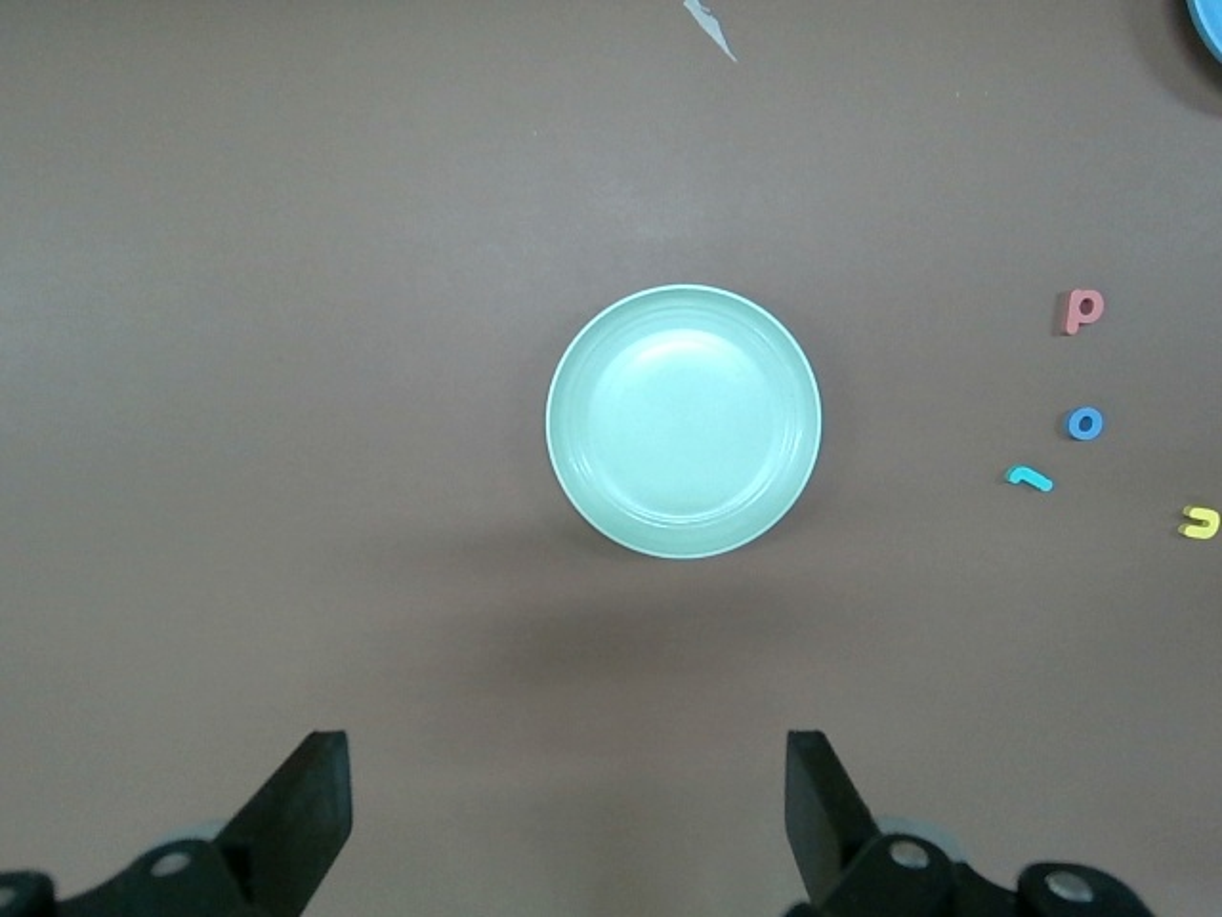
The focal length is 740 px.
<question>Is the breadth of the green plate smaller than 100 mm? (yes/no)</question>
<answer>No</answer>
